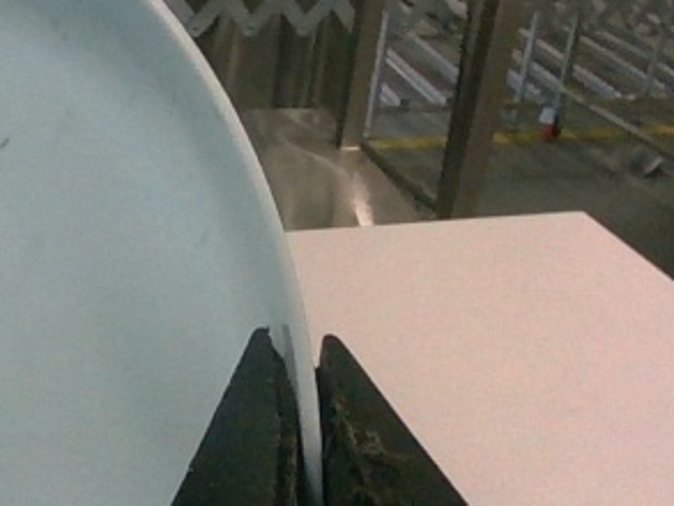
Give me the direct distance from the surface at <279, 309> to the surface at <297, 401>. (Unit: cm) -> 1.0
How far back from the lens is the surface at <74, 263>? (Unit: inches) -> 4.7
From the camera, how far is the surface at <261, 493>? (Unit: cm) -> 7.7
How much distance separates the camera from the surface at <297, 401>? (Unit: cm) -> 8.9
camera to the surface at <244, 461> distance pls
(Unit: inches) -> 3.1
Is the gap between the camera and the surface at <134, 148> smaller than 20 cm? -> yep
